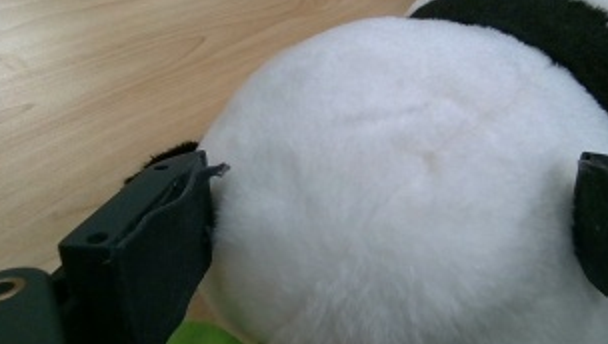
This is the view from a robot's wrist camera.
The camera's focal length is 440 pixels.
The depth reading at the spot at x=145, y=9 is 26.7 cm.
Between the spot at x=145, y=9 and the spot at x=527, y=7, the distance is 21.8 cm.
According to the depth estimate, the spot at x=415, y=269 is 8.0 cm from the camera.
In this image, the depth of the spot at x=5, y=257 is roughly 16.0 cm.
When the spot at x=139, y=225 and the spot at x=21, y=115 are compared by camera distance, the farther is the spot at x=21, y=115.
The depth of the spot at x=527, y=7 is 13.3 cm.
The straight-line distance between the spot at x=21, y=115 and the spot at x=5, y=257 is 7.0 cm.
